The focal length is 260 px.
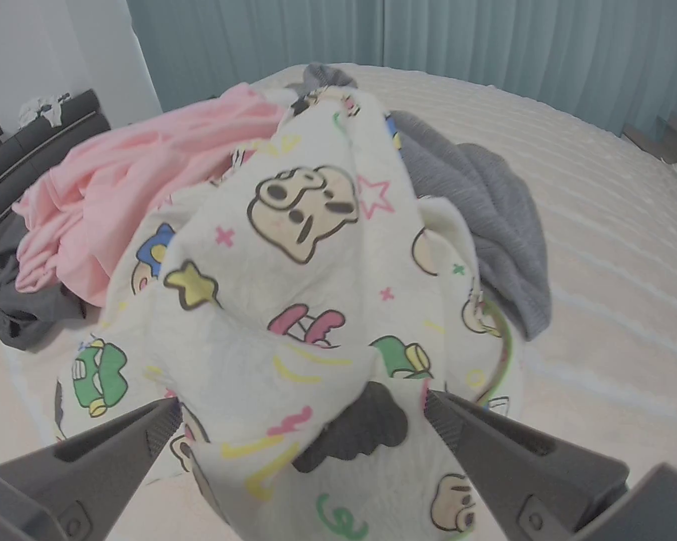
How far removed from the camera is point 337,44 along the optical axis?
1.021 meters

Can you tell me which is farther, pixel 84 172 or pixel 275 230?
pixel 84 172

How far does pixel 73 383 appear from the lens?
10.2cm

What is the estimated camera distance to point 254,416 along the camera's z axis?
0.064 m

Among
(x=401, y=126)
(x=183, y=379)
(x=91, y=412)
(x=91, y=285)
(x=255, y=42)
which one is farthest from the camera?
(x=255, y=42)

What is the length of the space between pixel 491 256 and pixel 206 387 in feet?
0.584

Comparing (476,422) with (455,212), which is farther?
(455,212)

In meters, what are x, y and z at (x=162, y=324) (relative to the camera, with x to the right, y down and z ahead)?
(-0.054, 0.017, 0.068)

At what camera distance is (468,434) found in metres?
0.070

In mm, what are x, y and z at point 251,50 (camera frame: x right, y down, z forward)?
(-444, -1258, 1134)

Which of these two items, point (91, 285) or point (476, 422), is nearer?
point (476, 422)

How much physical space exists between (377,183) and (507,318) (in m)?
0.122

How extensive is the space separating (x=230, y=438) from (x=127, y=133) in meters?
0.255

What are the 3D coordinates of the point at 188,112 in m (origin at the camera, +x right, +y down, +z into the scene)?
(-0.138, -0.153, 0.195)

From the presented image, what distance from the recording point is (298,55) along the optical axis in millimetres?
1111

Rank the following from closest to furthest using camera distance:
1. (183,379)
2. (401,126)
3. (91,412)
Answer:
1. (183,379)
2. (91,412)
3. (401,126)

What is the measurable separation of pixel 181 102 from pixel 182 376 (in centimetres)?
219.7

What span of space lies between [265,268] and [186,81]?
2058 millimetres

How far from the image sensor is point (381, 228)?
13.2cm

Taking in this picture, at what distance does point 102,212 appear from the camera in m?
0.126

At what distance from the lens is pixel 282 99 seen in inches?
9.26

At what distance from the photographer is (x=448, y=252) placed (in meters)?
0.151

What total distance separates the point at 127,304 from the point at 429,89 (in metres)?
0.840
